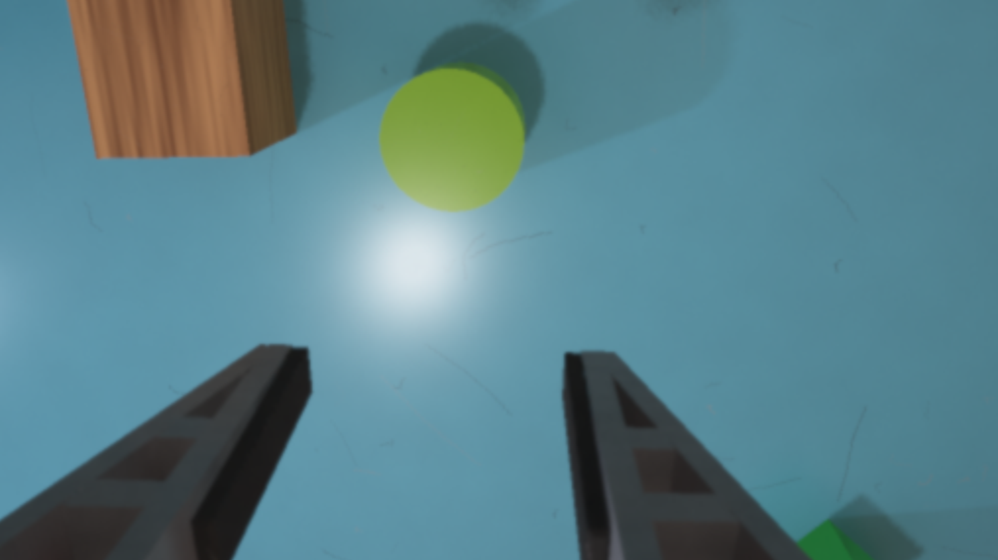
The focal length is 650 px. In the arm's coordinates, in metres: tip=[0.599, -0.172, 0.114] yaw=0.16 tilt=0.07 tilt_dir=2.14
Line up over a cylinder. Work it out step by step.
Cylinder: at (452, 136)
Spot straight below the gripper: (485, 193)
Gap right in the image ≈ -0.010 m
Gap up in the image ≈ 0.016 m
Image right, in the arm's axes = (cos(yaw), sin(yaw)) = (cos(0.16), sin(0.16)) = (0.987, 0.159)
Image up, in the arm's axes = (-sin(yaw), cos(yaw)) = (-0.159, 0.987)
Move = gap right × image right + gap up × image up = -0.010 × (0.987, 0.159) + 0.016 × (-0.159, 0.987) = (-0.012, 0.014) m
Goal = tip + move = (0.599, -0.172) + (-0.012, 0.014) = (0.587, -0.158) m
Length of the move = √((-0.012)² + 0.014²) = 0.018 m
Lined up before moving (within 0.02 m)? 0.018 < 0.02, so yes
